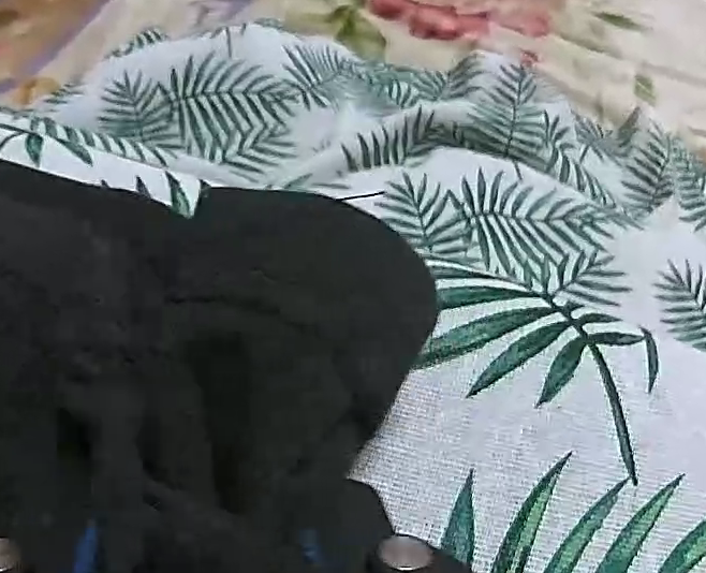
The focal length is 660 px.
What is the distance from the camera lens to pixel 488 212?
431mm

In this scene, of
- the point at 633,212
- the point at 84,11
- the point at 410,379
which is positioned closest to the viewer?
the point at 410,379

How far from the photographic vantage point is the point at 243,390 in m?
0.130

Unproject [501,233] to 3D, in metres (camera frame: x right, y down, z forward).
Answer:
(0.098, -0.033, 0.424)

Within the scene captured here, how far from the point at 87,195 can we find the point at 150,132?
1.300 feet

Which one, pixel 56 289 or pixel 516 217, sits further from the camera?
pixel 516 217

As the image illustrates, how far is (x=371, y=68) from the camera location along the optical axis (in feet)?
2.114

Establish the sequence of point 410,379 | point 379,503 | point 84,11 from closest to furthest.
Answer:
point 379,503
point 410,379
point 84,11

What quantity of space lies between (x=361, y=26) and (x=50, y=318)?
67.0 centimetres

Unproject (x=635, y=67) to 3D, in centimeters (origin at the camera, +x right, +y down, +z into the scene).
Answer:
(34.5, -24.6, 70.1)

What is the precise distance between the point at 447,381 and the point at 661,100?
25.61 inches

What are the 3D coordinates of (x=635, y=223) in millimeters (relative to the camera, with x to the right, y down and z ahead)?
(211, -43, 456)

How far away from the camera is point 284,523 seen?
0.107 m

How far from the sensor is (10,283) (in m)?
0.137

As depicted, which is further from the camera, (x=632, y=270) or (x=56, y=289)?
(x=632, y=270)

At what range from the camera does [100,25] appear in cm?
72.8

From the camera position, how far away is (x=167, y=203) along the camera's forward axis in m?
0.171

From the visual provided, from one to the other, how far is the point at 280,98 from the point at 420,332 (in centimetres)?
45.9

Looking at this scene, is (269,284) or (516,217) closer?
(269,284)

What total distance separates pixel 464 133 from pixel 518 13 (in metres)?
0.380

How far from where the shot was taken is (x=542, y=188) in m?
0.457

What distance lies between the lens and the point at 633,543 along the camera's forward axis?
0.119 meters

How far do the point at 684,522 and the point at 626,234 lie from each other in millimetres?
355
